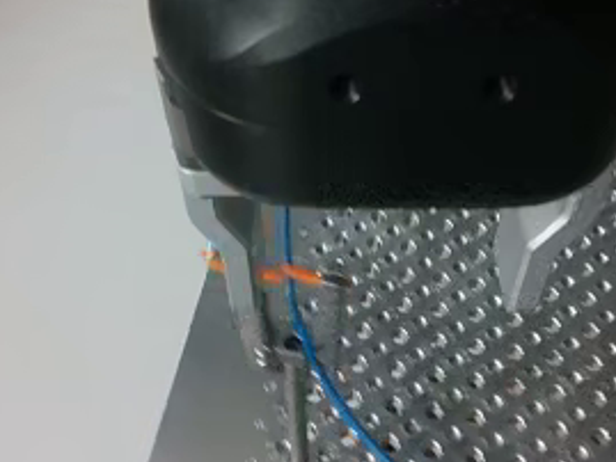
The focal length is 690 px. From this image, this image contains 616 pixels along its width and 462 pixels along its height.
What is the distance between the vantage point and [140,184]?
479 millimetres

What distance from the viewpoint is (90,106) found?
53.2 cm

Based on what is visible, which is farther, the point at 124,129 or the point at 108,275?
the point at 124,129

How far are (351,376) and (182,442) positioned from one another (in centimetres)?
8.9

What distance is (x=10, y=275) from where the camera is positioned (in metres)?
0.430

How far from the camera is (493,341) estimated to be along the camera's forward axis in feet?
1.194

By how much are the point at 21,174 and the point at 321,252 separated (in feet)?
0.737

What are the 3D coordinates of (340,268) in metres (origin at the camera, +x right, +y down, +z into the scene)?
(0.018, 0.022, 0.395)

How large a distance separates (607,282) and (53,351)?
1.033 feet

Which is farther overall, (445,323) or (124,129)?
(124,129)

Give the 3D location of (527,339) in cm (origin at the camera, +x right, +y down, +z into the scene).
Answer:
(11.8, 5.8, 36.8)

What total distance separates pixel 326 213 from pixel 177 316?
0.107 meters

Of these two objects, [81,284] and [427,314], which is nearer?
[427,314]

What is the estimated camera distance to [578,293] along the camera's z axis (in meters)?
0.382

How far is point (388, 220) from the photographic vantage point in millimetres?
417

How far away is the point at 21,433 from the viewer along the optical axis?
14.39 inches

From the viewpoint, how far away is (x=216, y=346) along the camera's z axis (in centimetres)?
36.5

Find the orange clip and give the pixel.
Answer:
[280,273]

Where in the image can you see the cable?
(324, 378)
